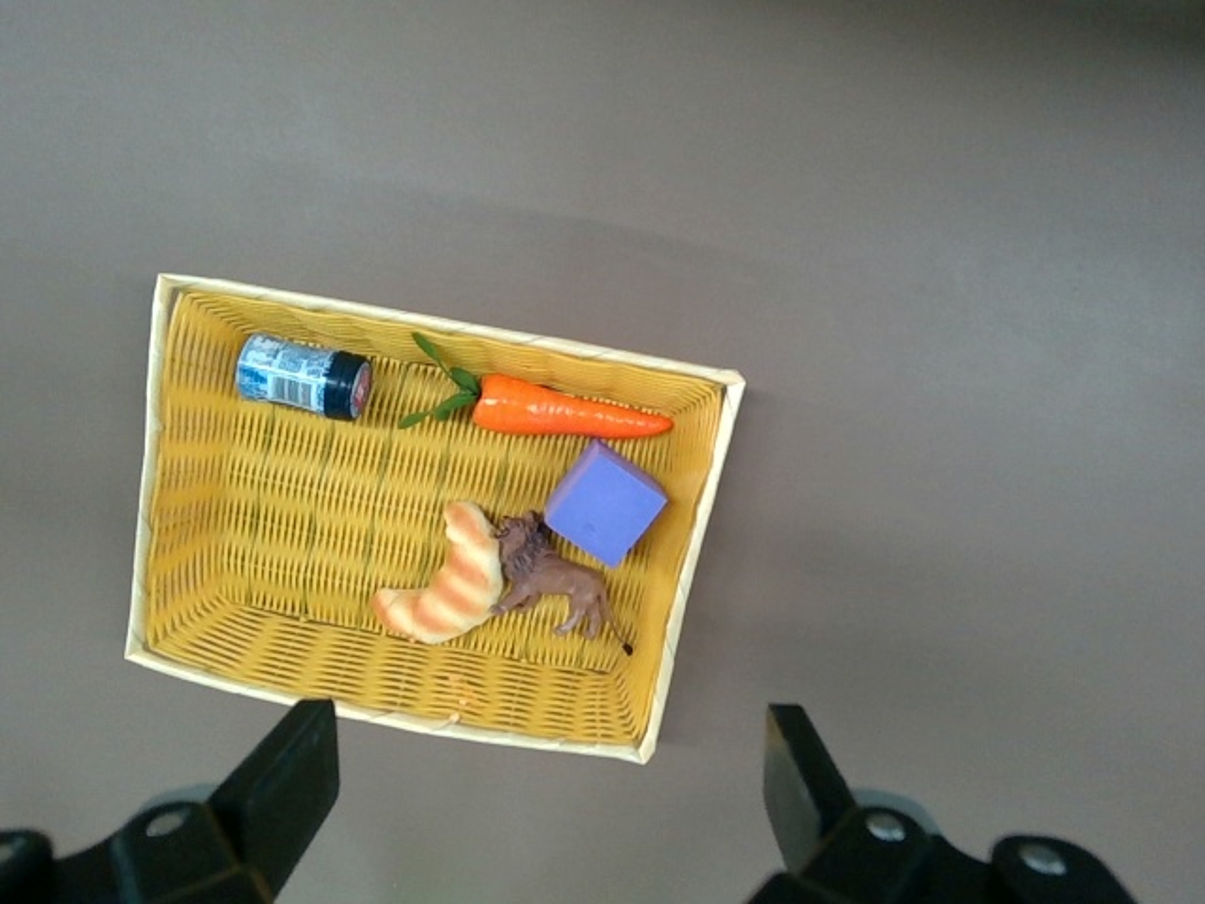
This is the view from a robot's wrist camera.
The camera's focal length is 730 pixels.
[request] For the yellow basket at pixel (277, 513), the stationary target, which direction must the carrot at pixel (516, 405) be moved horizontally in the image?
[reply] Left
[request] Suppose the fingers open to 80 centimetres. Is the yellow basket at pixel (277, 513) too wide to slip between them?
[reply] No
